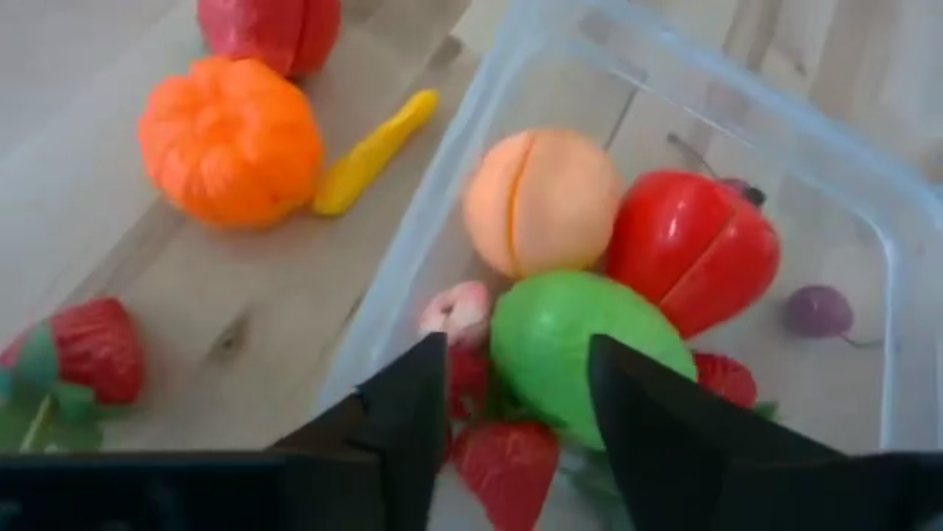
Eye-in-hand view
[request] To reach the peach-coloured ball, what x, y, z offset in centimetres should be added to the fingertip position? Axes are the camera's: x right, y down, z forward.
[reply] 1.1, -4.5, 3.6
